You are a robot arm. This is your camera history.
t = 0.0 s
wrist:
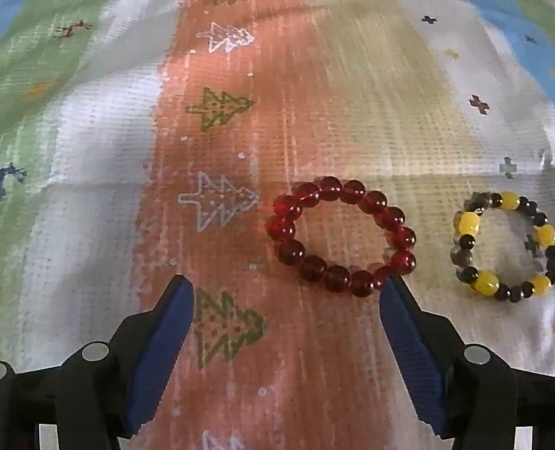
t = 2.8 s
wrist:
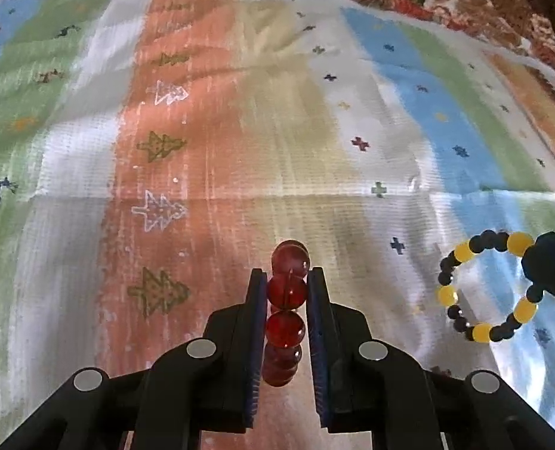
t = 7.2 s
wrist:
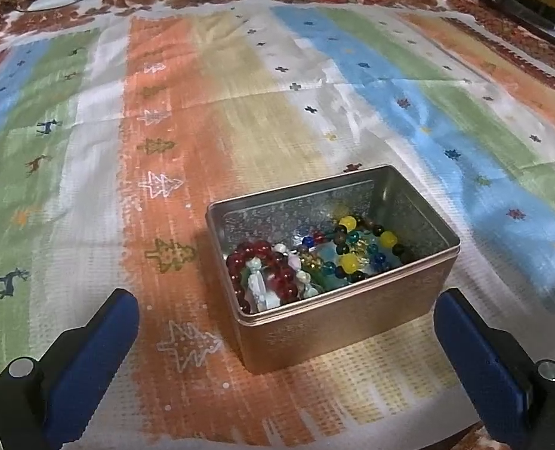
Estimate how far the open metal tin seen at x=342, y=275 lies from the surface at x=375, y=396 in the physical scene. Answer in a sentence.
The distance is about 9.2 cm.
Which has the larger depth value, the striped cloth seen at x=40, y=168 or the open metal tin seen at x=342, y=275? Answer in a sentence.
The striped cloth is farther.
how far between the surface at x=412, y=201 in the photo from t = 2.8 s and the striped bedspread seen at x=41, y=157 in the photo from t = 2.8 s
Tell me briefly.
Somewhere around 33.7 cm.
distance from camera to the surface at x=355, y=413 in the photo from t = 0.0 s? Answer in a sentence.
It's 15.2 cm away.
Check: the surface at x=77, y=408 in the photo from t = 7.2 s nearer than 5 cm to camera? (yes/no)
no
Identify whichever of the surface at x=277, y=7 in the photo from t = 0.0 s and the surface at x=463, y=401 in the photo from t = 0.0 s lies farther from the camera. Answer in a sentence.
The surface at x=277, y=7 in the photo from t = 0.0 s is the farther one.
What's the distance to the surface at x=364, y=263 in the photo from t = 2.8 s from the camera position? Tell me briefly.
Estimated at 28.3 cm.
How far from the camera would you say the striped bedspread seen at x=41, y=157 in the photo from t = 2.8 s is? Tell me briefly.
26.3 cm or so.
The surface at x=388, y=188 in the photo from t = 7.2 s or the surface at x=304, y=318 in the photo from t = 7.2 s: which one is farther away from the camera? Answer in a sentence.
The surface at x=388, y=188 in the photo from t = 7.2 s is the more distant one.
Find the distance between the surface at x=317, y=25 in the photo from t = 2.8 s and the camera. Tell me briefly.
Roughly 48.6 cm.
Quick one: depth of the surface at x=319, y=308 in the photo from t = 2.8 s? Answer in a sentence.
It's about 9.8 cm away.
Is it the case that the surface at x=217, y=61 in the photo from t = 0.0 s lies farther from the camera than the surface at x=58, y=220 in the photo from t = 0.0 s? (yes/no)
yes
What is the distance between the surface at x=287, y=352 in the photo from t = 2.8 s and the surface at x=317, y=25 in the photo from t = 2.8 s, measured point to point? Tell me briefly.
Around 50.2 cm, point to point.
